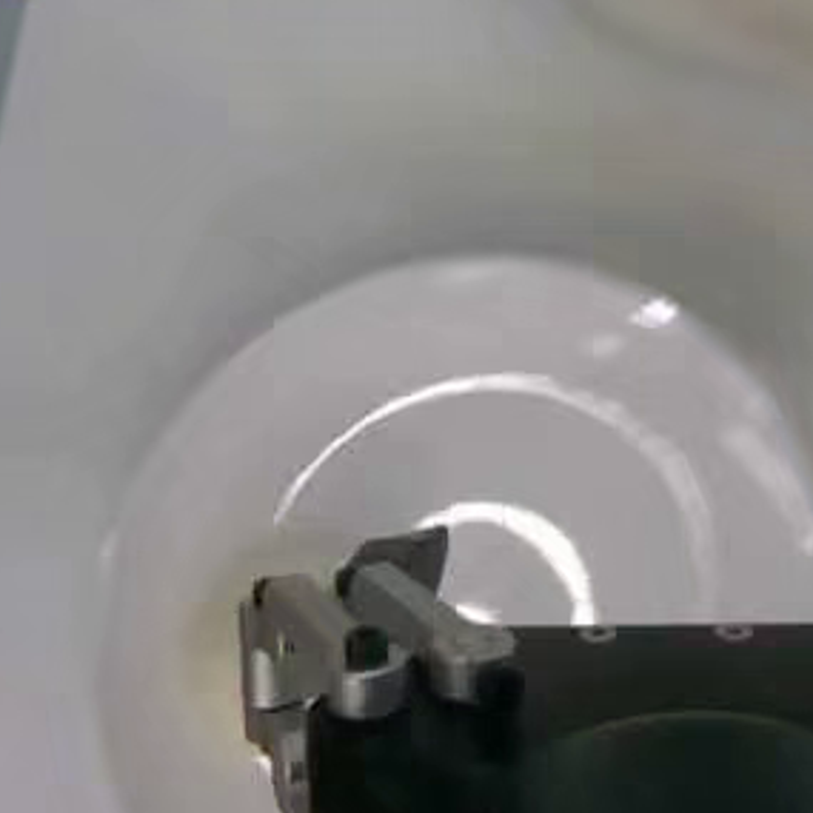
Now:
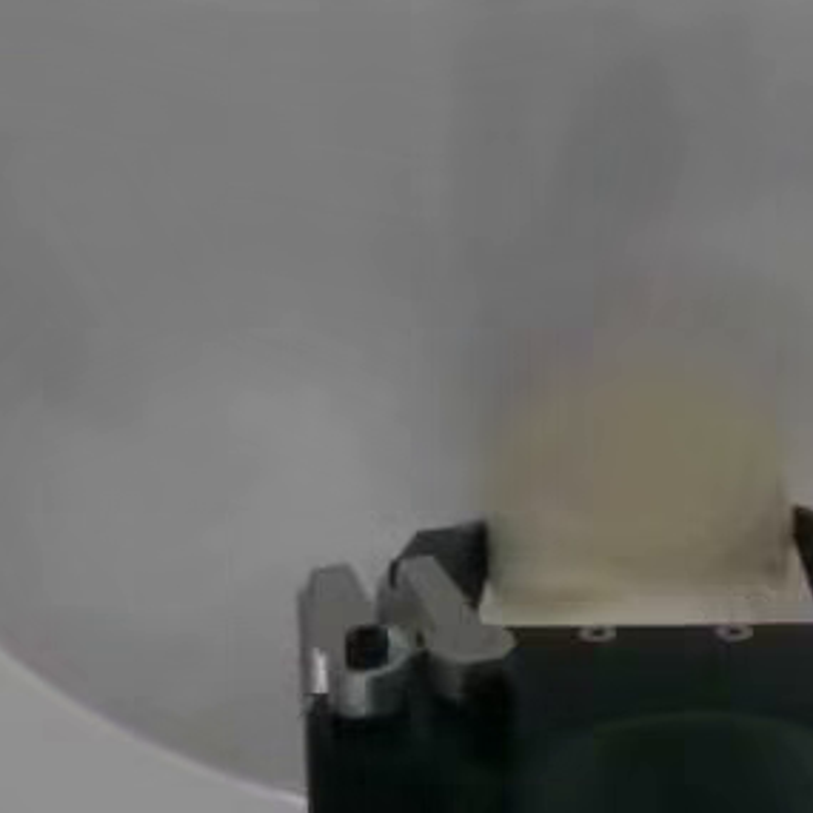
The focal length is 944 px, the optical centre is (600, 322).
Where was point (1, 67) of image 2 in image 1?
[221, 566]
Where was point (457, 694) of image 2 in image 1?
on the gripper
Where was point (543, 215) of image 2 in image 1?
hidden
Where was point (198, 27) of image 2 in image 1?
[318, 551]
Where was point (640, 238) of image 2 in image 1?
hidden
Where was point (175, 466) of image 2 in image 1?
[254, 770]
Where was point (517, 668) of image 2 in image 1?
on the gripper
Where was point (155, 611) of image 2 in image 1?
out of view
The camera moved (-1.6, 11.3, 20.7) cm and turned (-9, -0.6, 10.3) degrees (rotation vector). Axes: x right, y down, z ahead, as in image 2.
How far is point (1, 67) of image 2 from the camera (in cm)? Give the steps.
Match in image 1: (221, 566)
Lens distortion: small
Without the rotation = (221, 566) rotated by (9, 0.6, -10.3) degrees = (279, 473)
Parallax in y = 473 − 67 = 406 px
Pixels from centre = 473 − 322 = 151 px
Depth = (focal length × move down − pixels from centre × move ahead) / parallax = (944 × 11.3 − 151 × 20.7) / 406 = (10667.2 − 3125.7) / 406 = 7541.5 / 406 = 18.6 cm
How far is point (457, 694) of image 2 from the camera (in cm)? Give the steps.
Match in image 1: it moves with the camera, so can't triangulate
Estimated depth ≈ 14.8 cm
